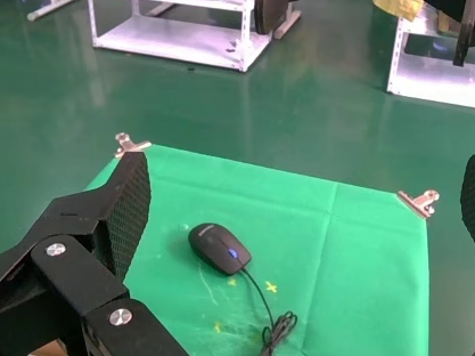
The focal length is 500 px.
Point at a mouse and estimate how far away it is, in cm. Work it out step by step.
Location: (219, 249)
Edge pixels: (197, 226), (240, 270)
Apparent size = √((240 − 197)² + (270 − 226)²) = 62 px
True size ≈ 9.3 cm
Distance = focal length × true size / apparent size = 500 × 9.3 / 62 = 75.0 cm
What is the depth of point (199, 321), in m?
0.65
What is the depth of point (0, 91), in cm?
241.0
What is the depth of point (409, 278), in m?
0.73
